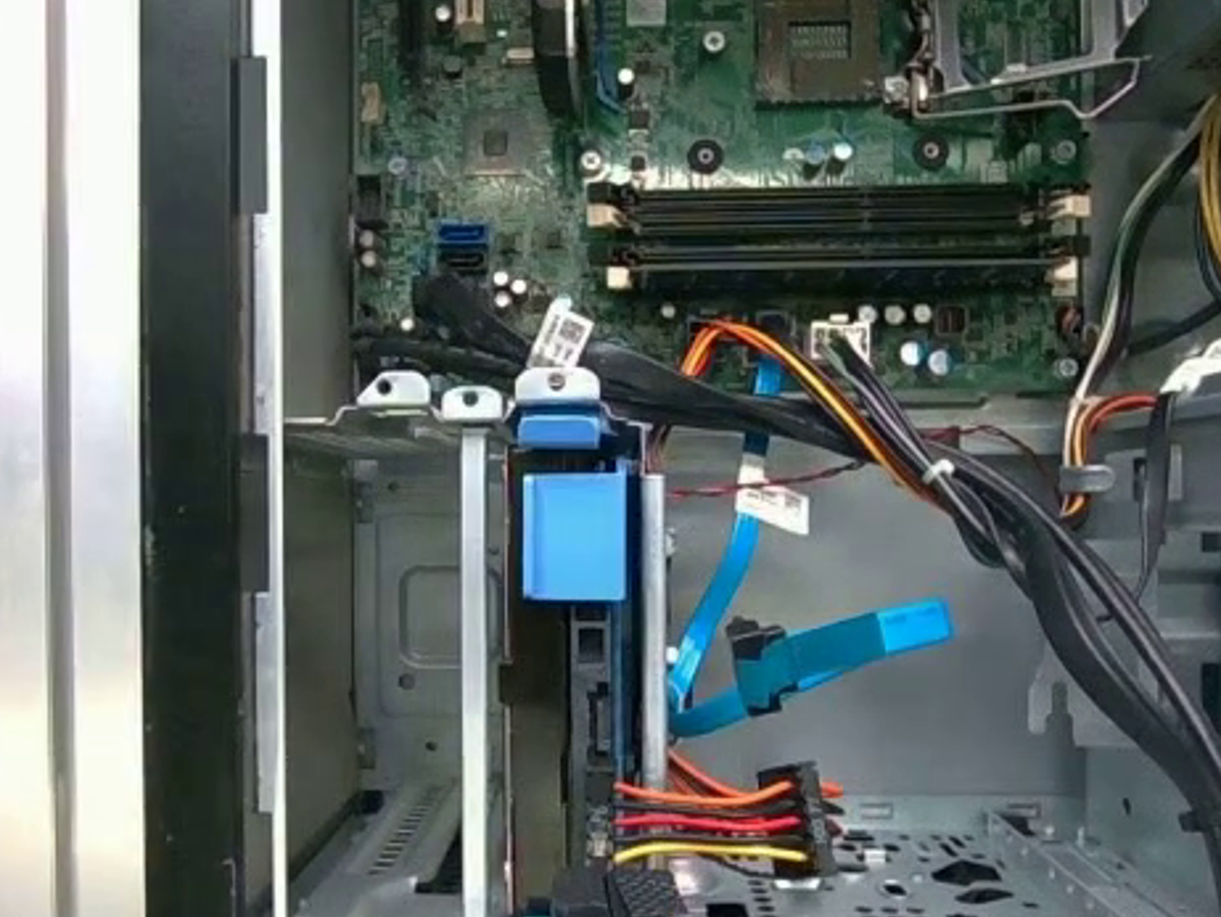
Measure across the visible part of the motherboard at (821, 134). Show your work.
Real size ≈ 24.4 cm
Edge pixels: (358, 134), (1084, 134)
Apparent size = 1084 - 358 = 726 px
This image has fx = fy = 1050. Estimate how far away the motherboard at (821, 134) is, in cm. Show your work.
Distance from the camera = focal length · real size / apparent size = 1050 · 24.4 / 726 = 35.3 cm
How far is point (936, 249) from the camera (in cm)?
34.1
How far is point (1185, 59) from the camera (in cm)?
30.8
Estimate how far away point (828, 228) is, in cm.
34.3
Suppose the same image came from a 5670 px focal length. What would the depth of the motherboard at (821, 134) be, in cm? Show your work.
Distance from the camera = focal length · real size / apparent size = 5670 · 24.4 / 726 = 190.6 cm
